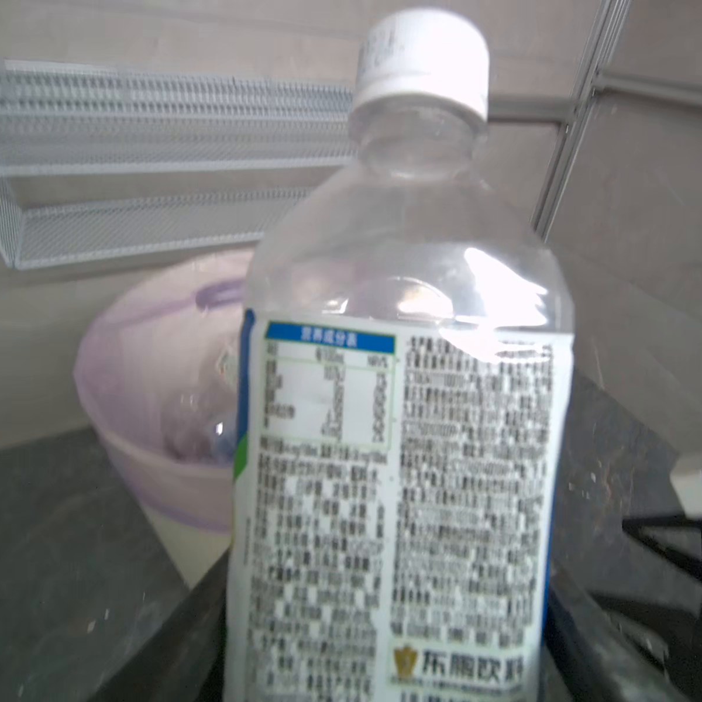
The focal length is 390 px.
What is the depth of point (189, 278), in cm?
37.4
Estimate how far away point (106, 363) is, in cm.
29.1
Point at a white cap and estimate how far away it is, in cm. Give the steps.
Position in the image: (423, 54)
Endpoints: (360, 54), (488, 67)
Apparent span = √((488 − 360)² + (67 − 54)²) = 129 px
True span ≈ 2.8 cm
Distance = focal length × true span ÷ apparent span = 390 × 2.8 ÷ 129 = 8.5 cm
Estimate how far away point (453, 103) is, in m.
0.080
